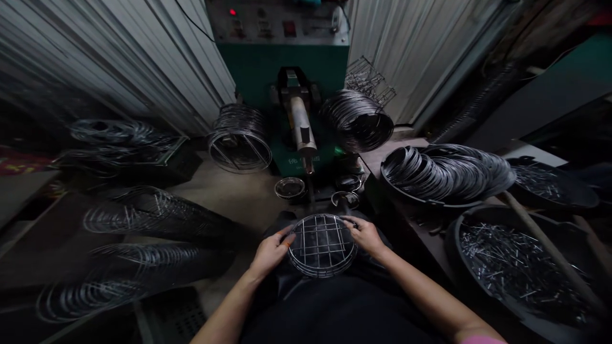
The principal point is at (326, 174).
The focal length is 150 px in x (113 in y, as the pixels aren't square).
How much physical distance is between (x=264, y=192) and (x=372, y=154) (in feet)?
2.81

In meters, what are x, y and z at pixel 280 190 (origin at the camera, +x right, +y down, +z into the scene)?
(-0.301, 0.135, 0.983)

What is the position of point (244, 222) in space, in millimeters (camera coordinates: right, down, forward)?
(-547, 422, 1004)

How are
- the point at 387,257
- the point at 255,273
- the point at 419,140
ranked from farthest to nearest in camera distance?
the point at 419,140 → the point at 387,257 → the point at 255,273

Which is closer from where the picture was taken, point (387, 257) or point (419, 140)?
point (387, 257)

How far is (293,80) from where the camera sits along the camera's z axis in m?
0.42

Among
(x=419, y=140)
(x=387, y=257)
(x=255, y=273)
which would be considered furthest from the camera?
(x=419, y=140)

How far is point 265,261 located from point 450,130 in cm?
191.7

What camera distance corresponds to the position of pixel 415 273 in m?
0.29

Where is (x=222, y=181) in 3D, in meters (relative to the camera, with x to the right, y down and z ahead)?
(-0.817, 0.073, 1.186)

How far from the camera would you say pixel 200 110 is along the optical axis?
1018 mm

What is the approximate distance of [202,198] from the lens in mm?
1099

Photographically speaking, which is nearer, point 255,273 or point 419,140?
point 255,273

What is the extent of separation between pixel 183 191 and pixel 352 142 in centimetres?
133.1

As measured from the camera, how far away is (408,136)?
1.66 meters

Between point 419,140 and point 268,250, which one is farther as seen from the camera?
point 419,140

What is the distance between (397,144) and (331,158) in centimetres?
38.5

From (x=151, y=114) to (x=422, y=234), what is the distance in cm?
178.5

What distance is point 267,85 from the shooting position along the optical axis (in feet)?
1.54

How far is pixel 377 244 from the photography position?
1.061 feet

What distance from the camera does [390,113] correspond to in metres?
1.45

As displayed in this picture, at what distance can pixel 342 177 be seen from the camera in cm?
109.2

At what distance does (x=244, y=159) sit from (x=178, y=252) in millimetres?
493
